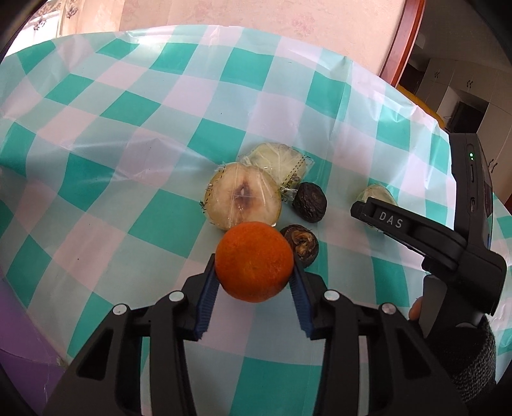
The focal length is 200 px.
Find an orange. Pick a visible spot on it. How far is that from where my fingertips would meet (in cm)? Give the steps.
Where the fingertips would meet: pixel (254, 262), depth ≈ 13.1 cm
Orange: pixel (253, 254), depth ≈ 9.3 cm
Ahead = object depth - fingertip depth = 9.3 - 13.1 = -3.8 cm
Right of the fingertips ≈ -0.1 cm
Down from the fingertips ≈ -1.4 cm
Straight-line distance = sqrt(ahead^2 + right^2 + down^2) = sqrt((-3.8)^2 + (-0.1)^2 + (-1.4)^2) = 4.1 cm
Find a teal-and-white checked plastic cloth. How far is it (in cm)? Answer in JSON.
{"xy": [118, 129], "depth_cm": 15.2}
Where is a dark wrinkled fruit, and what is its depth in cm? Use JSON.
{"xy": [310, 203], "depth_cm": 18.1}
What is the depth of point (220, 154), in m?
0.213
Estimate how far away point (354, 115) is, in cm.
21.4
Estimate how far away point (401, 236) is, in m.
0.099
